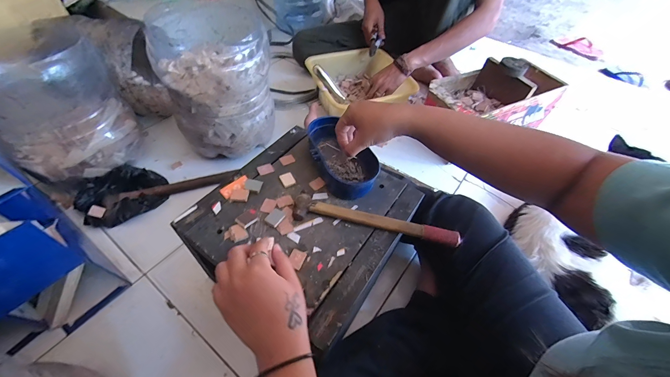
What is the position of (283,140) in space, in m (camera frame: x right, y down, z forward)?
(-0.096, -0.088, 0.521)

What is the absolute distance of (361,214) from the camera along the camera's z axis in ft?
1.349

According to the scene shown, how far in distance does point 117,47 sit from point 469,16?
0.893m

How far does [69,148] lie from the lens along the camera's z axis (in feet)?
2.062

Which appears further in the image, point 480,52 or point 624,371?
point 480,52

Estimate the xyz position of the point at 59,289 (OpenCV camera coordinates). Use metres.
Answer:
(-0.462, 0.169, 0.474)

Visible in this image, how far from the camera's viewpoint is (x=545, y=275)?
1.792 feet

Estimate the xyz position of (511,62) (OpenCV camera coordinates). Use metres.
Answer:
(0.440, -0.313, 0.705)

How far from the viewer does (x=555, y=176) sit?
313mm

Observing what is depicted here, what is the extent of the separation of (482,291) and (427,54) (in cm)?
67.0

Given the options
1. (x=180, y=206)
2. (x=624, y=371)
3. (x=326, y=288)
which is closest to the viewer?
(x=624, y=371)

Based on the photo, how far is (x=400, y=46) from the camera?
3.839 ft

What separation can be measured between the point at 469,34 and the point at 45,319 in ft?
3.792

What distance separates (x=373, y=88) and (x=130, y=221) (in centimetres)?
71.3

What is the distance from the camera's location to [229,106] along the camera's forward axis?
2.040 ft

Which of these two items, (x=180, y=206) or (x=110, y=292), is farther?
(x=180, y=206)

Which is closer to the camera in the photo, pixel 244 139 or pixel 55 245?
pixel 55 245

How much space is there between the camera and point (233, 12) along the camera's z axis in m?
0.673

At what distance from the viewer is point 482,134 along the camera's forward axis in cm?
33.5

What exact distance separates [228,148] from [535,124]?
86.1 centimetres

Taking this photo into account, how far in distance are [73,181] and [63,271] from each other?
11.15 inches

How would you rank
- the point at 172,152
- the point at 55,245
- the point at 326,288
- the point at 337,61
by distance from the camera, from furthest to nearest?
the point at 337,61
the point at 172,152
the point at 55,245
the point at 326,288

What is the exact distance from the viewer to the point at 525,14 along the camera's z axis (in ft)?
6.867
